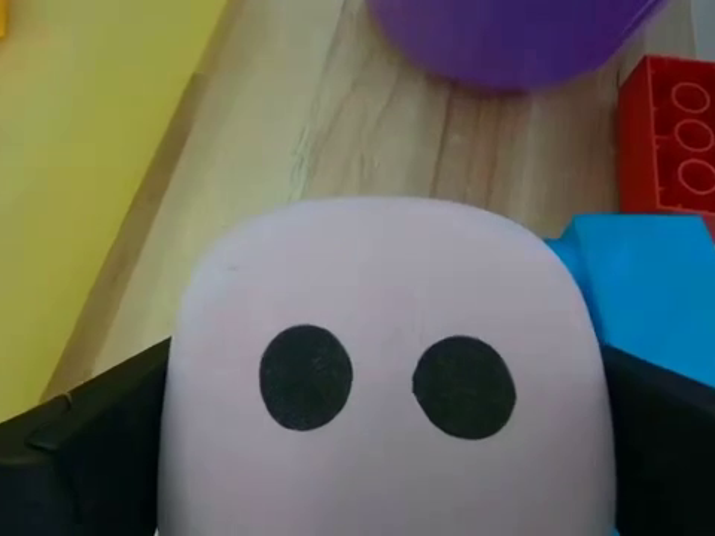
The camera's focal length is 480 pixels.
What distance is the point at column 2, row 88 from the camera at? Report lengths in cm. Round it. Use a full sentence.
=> The z-distance from the camera to the point at column 2, row 88 is 16 cm.
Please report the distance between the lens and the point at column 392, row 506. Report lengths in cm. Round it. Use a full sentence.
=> The point at column 392, row 506 is at a depth of 7 cm.
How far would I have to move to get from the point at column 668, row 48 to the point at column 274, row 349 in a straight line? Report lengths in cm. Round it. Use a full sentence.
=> The distance from the point at column 668, row 48 to the point at column 274, row 349 is 18 cm.
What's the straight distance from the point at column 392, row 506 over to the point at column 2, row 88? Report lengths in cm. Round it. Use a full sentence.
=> The real-world distance between the point at column 392, row 506 and the point at column 2, row 88 is approximately 18 cm.
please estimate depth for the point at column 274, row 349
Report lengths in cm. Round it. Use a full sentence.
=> From the lens, the point at column 274, row 349 is about 7 cm away.
